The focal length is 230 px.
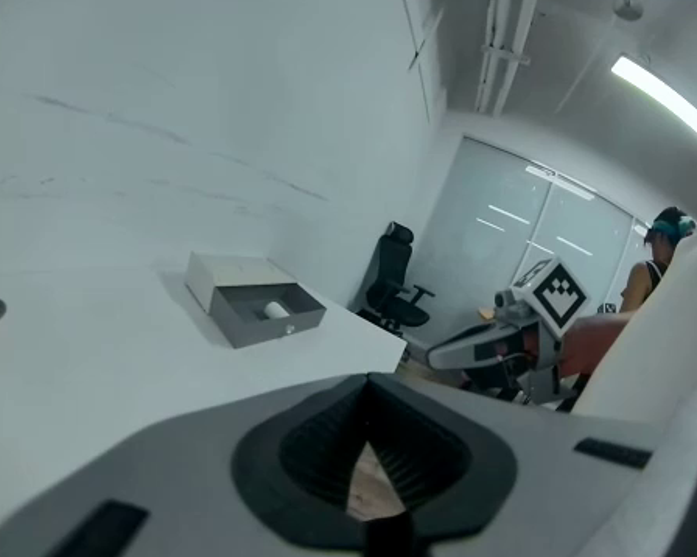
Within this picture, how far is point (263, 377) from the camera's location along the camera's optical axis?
36.0 cm

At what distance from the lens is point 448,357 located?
23.5 centimetres

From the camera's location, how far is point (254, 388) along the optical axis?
13.04 inches

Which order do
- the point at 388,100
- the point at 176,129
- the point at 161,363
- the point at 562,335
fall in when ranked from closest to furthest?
the point at 562,335 < the point at 161,363 < the point at 176,129 < the point at 388,100

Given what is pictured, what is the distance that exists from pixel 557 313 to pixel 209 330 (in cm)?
51.6

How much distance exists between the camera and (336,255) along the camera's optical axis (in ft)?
4.648

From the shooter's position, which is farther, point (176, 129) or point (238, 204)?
point (238, 204)

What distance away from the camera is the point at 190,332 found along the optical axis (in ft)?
1.219

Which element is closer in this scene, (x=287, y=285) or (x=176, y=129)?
(x=176, y=129)

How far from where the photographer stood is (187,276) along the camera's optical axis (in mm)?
483

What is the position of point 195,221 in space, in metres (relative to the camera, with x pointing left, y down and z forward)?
(0.394, -0.139, 0.538)

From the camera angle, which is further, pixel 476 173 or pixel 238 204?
pixel 476 173

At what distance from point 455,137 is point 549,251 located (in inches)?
60.87

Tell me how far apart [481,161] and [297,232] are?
2148 millimetres

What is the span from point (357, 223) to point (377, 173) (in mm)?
338

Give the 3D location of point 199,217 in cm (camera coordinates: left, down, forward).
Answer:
(38.6, -15.3, 54.5)

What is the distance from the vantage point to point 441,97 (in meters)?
1.726

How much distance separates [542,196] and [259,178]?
257.3cm

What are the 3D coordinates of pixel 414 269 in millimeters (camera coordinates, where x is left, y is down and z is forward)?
(-697, -87, 2411)

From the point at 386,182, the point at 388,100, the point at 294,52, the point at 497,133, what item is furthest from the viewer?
the point at 497,133

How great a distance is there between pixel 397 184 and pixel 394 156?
0.334 m

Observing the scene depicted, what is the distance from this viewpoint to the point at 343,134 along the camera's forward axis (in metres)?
0.887

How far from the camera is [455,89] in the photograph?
196.4 centimetres
